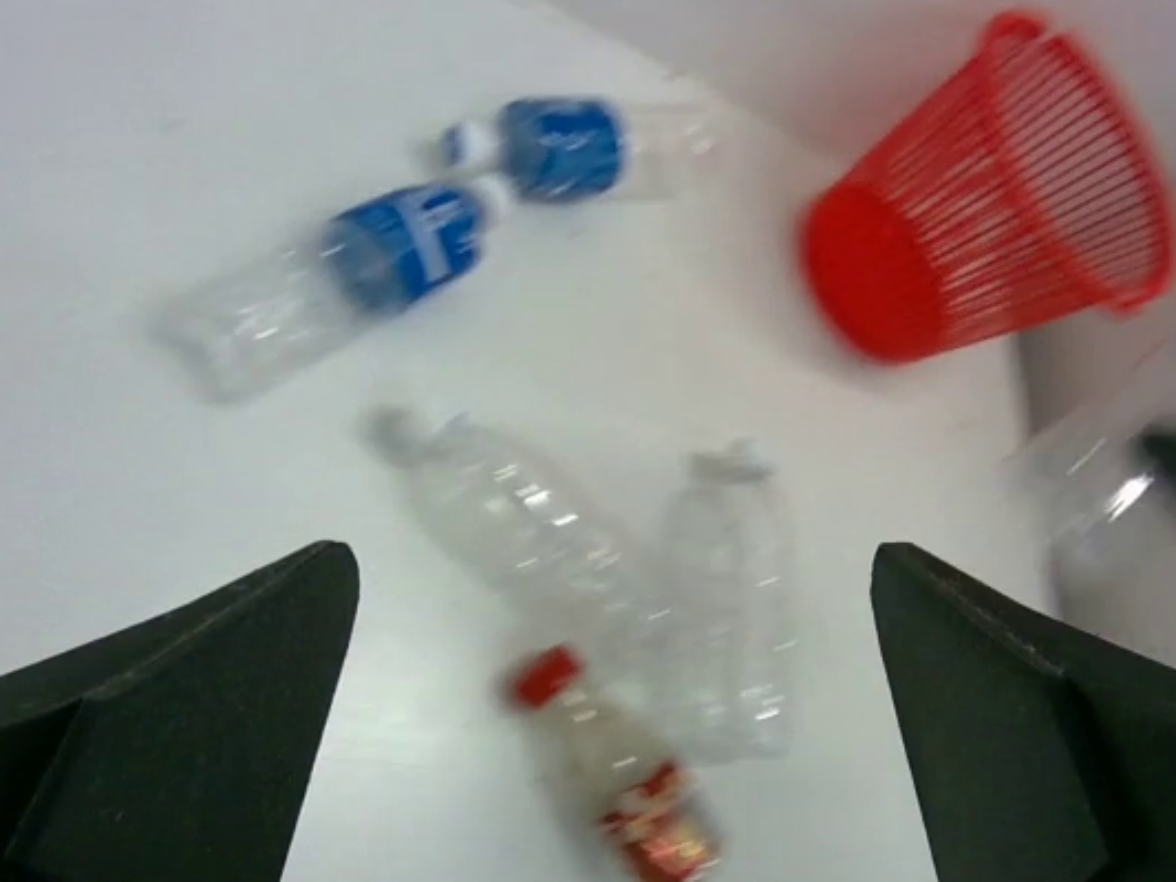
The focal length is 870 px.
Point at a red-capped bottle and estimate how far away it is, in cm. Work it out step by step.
Pixel: (632, 779)
Endpoints: (545, 652), (699, 879)
Apparent size = √((699 − 545)² + (879 − 652)²) = 274 px
Actual size ≈ 14.5 cm
Distance from the camera = focal length × actual size ÷ apparent size = 870 × 14.5 ÷ 274 = 46.0 cm
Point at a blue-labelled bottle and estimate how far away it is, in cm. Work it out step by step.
Pixel: (274, 316)
Endpoints: (320, 230), (369, 324)
Apparent size = √((369 − 320)² + (324 − 230)²) = 106 px
Actual size ≈ 6.2 cm
Distance from the camera = focal length × actual size ÷ apparent size = 870 × 6.2 ÷ 106 = 50.9 cm
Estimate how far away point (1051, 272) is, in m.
0.584
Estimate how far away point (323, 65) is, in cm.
53.2
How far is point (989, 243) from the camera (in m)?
0.599
